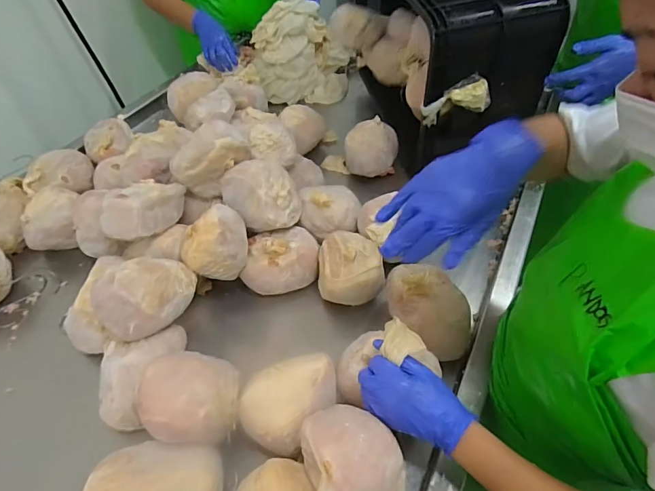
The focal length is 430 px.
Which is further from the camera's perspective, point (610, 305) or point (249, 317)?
point (249, 317)

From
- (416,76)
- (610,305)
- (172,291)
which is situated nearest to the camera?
(610,305)

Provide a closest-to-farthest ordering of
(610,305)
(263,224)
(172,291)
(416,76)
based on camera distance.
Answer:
(610,305), (172,291), (263,224), (416,76)

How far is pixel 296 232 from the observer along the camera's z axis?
0.764 metres

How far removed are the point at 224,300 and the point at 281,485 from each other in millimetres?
384

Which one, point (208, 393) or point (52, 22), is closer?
point (208, 393)

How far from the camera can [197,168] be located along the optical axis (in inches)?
29.36

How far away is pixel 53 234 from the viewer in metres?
0.786

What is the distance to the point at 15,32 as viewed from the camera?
115.3cm

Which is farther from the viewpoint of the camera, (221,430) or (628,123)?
(221,430)

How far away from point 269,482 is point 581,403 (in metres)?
0.321

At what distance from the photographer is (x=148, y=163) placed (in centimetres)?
79.7

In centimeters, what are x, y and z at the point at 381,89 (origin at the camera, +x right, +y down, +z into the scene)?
(13.7, -40.1, 109.3)

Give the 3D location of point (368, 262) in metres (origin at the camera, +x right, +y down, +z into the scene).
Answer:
(0.066, 0.027, 0.680)

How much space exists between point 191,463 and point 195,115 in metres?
0.744

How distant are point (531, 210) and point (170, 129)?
767 mm

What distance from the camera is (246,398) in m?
0.555

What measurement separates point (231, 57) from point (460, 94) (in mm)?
757

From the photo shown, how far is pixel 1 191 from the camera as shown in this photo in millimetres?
844

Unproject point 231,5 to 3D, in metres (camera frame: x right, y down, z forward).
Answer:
(-0.304, -0.760, 1.353)

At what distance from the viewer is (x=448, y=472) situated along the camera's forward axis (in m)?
0.503

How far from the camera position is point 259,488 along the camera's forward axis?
0.447 meters

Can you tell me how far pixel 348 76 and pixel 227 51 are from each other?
0.357m
